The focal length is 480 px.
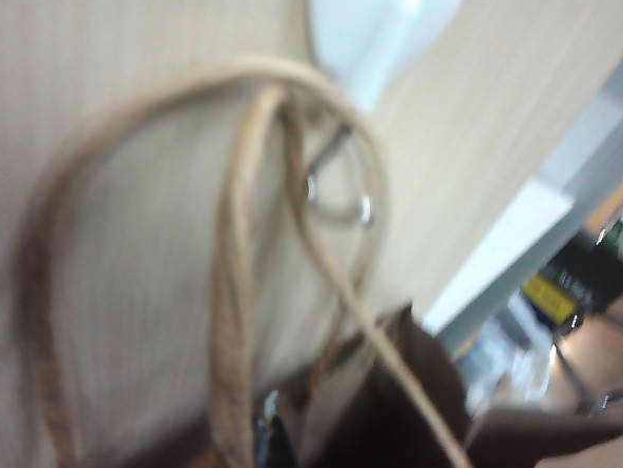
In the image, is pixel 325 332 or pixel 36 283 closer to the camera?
pixel 36 283

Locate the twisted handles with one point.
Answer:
(243, 250)

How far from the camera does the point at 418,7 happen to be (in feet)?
0.243

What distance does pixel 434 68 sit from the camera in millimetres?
94

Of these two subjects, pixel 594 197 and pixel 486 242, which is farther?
pixel 594 197

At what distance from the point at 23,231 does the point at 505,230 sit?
1.757 ft

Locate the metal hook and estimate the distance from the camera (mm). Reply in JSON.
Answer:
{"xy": [312, 187], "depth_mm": 96}

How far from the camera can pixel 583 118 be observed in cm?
59.0

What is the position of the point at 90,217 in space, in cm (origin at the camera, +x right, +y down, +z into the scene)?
(-3.2, -0.2, 6.9)

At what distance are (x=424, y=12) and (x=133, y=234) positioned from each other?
58mm

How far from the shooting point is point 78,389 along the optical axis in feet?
0.316

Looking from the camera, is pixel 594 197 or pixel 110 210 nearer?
pixel 110 210

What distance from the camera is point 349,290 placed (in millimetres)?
134

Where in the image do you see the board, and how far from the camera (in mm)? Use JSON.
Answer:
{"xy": [127, 49], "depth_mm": 56}

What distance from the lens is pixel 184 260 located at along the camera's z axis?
0.088 m

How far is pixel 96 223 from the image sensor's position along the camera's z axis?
0.070 m

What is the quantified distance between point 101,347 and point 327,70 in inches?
2.58

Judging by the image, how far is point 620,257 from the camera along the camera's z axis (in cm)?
114.2

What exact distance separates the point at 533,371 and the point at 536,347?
70 millimetres

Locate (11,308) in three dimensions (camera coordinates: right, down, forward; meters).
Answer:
(-0.045, 0.011, 0.072)
